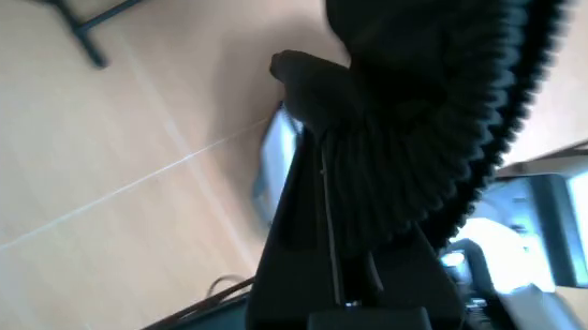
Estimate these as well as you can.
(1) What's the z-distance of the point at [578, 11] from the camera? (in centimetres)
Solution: approximately 116.6 centimetres
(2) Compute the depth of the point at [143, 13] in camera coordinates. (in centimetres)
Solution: approximately 112.2 centimetres
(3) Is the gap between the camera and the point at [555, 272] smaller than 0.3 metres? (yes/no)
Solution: no
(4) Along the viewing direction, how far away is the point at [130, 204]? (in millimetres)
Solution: approximately 1276 millimetres
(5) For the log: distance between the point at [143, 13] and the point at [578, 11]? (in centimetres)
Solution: approximately 145.7 centimetres
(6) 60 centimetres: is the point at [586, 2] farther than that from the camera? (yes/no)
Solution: yes
